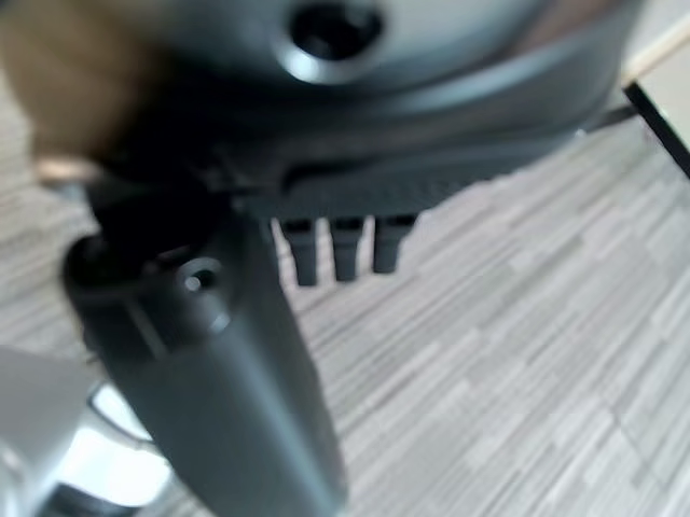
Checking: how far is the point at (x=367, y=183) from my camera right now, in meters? About 0.068 m.
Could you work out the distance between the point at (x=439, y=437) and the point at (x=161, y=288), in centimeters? Looks like 67.4 cm.
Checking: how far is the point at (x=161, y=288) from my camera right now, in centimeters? The depth is 6.5 cm.
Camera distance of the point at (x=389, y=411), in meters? About 0.603 m.
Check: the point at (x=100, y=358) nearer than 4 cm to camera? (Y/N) N
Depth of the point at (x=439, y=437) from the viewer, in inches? Depth: 24.4 in.
